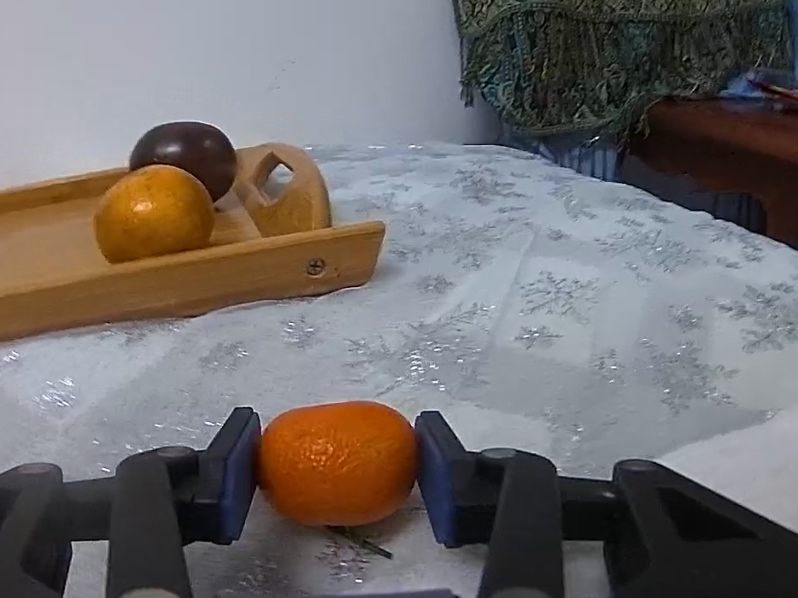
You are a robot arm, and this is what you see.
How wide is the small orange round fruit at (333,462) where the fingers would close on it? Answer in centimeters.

3 cm

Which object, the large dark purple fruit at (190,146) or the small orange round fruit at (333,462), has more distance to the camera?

The large dark purple fruit

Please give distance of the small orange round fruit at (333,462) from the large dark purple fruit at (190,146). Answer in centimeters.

27 cm

